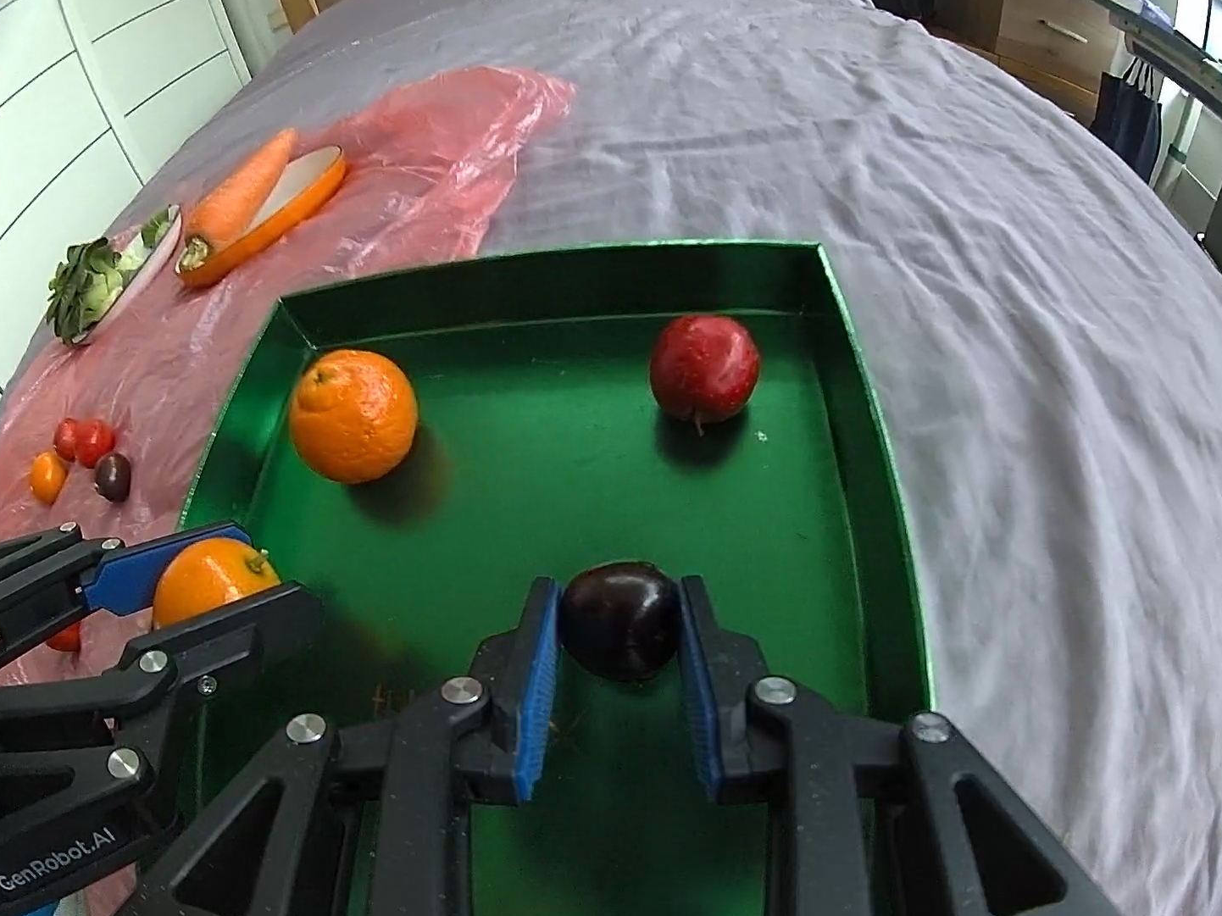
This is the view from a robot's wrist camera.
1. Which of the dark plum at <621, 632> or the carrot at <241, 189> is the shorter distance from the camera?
the dark plum
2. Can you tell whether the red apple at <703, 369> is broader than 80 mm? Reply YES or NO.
NO
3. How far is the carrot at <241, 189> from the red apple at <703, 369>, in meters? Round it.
0.41 m
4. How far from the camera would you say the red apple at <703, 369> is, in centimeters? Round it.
14 cm
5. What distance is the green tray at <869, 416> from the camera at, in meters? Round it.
0.13 m
